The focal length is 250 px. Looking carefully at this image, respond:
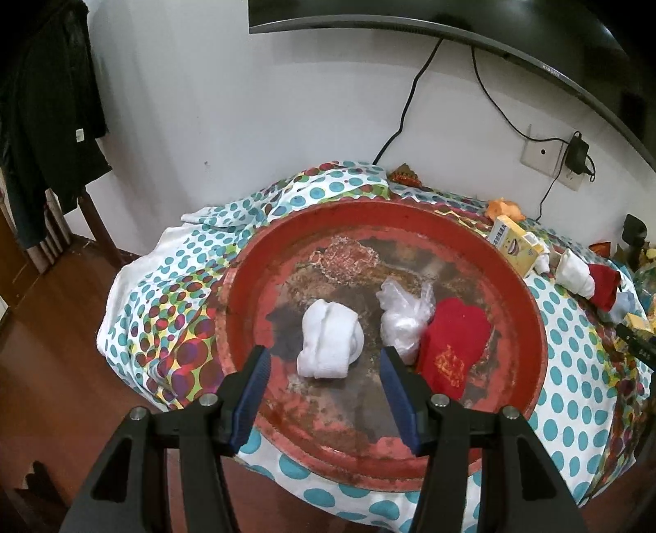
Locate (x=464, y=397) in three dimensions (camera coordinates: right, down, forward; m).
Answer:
(0.117, 0.098, 0.172)

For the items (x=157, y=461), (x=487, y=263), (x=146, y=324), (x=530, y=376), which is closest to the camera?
(x=157, y=461)

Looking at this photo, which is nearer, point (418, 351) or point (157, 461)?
point (157, 461)

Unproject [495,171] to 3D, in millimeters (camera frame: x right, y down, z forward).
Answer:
(329, -212, 372)

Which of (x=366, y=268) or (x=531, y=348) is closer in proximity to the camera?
(x=531, y=348)

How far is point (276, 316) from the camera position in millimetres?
230

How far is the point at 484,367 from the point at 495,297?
98 mm

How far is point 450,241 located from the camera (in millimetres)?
299

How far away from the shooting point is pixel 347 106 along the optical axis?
14.98 inches

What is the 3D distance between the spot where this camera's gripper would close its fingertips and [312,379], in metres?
0.07

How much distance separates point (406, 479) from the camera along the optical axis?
106mm

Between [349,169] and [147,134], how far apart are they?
63.4 centimetres

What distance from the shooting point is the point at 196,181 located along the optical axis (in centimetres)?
60.5

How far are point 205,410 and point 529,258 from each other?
0.37 m

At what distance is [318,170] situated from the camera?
1.370 feet

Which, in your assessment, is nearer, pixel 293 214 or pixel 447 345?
pixel 447 345

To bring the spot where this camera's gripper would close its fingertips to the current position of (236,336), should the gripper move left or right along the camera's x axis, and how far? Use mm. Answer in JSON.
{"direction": "left", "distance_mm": 71}

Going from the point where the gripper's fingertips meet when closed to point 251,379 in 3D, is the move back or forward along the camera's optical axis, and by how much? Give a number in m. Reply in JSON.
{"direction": "back", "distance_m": 0.042}

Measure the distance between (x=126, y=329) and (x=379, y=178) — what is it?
519 millimetres

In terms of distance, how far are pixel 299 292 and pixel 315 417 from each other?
124mm

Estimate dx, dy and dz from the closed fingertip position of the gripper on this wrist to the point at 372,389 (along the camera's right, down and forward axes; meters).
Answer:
(0.038, 0.050, 0.052)

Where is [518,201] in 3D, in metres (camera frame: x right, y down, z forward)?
(0.395, -0.163, 0.385)

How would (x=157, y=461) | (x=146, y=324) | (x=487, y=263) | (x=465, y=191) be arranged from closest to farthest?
(x=157, y=461) < (x=487, y=263) < (x=146, y=324) < (x=465, y=191)

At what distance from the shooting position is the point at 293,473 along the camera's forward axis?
13.7 cm

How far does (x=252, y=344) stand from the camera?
0.21 m

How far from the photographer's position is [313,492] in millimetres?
130

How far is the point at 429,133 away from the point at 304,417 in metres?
0.47
